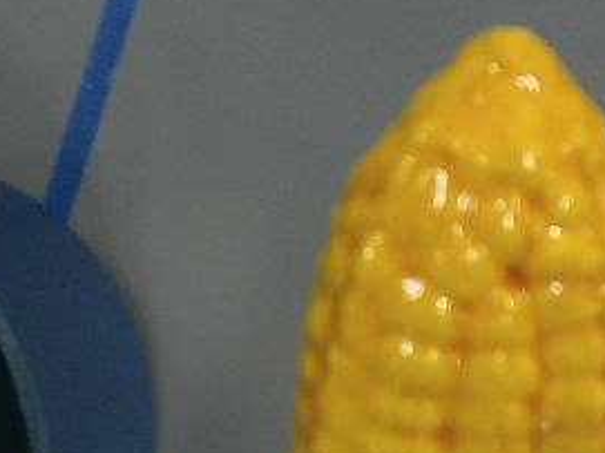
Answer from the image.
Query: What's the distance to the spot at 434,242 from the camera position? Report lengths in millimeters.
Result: Looks like 124 mm.
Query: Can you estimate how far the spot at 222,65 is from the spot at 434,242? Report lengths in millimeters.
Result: Just about 201 mm.
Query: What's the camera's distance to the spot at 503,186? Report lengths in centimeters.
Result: About 12.5 cm from the camera.
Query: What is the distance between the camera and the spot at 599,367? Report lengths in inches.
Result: I'd say 4.9 in.
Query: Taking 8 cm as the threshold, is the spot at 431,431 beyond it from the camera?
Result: yes
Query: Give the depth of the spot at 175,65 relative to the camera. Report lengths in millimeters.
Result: Maybe 318 mm.
